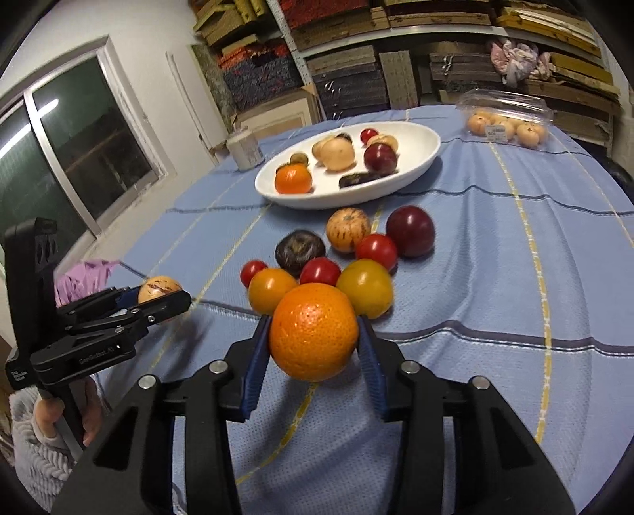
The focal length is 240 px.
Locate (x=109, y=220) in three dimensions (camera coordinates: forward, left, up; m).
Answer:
(0.985, 1.133, 0.226)

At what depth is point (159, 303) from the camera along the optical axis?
153 millimetres

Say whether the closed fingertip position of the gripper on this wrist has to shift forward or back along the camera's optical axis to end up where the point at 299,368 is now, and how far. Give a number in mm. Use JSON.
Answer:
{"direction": "back", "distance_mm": 32}

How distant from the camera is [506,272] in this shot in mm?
139

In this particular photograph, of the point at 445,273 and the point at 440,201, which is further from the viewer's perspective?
the point at 440,201

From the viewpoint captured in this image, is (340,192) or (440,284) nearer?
(440,284)

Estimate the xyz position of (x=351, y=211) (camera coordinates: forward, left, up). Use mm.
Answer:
(201, -32, 42)

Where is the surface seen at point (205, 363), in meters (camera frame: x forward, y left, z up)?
(0.174, 0.089, -0.084)

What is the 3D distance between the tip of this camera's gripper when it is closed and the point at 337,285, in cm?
3.5

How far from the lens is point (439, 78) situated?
2.768 feet

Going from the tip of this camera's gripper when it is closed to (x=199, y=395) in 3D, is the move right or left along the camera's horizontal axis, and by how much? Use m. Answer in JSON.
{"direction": "left", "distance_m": 0.036}

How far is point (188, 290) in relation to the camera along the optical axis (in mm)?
253

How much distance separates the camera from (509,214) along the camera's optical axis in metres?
0.172

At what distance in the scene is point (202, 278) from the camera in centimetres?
26.0

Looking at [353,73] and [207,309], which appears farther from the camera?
[353,73]

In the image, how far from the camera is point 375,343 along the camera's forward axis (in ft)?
0.301

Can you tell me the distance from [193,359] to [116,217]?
135.2 centimetres

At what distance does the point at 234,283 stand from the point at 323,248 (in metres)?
0.099

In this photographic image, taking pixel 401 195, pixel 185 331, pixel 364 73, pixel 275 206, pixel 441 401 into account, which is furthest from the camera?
pixel 364 73

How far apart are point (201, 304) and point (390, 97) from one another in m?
1.367

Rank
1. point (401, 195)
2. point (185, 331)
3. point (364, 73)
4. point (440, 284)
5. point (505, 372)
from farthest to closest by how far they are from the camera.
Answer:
1. point (364, 73)
2. point (401, 195)
3. point (185, 331)
4. point (440, 284)
5. point (505, 372)

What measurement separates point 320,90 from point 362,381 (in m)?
1.483

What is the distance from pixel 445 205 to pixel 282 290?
6.93 inches

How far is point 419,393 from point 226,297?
0.200m

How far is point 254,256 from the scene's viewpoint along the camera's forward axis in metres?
0.255

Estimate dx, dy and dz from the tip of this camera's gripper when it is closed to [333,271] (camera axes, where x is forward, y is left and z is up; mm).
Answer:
(39, -13, 29)

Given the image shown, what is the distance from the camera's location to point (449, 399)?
6.1 centimetres
